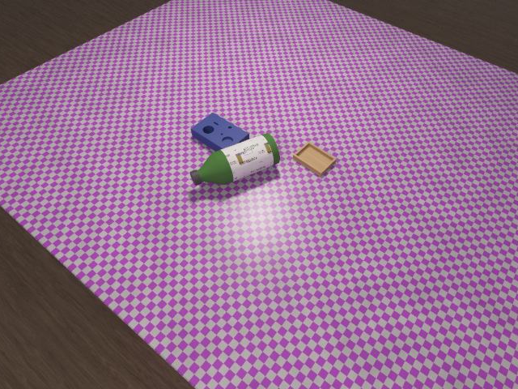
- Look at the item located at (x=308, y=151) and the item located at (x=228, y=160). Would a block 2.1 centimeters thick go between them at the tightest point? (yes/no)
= Yes.
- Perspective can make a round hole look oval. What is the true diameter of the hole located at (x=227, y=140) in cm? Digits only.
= 2.4
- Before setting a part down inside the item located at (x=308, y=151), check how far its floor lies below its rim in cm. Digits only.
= 0.8
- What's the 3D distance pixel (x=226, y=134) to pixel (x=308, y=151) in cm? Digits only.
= 18.7
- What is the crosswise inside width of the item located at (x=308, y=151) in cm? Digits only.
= 4.7
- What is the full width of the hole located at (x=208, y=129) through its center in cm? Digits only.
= 2.5
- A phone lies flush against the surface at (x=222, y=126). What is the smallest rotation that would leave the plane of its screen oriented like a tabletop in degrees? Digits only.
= 0
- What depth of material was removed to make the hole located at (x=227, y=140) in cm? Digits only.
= 0.6
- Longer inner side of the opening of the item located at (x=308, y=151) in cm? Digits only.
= 6.9
